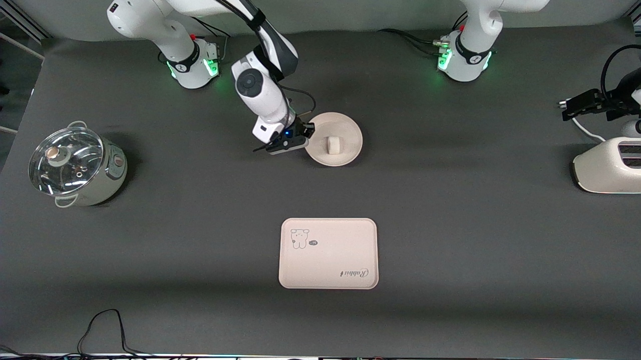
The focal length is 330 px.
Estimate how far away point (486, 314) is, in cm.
94.3
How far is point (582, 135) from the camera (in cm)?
112.3
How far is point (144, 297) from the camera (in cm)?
100.2
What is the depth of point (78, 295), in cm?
101.7
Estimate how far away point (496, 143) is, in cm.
113.0
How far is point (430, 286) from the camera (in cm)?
98.0
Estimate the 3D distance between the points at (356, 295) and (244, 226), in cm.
41.5
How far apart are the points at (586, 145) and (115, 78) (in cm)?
175.7
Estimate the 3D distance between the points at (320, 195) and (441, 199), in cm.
39.7
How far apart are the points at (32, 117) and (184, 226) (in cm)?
79.7
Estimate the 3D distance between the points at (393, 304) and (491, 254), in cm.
33.8
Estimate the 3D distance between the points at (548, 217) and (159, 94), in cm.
143.6
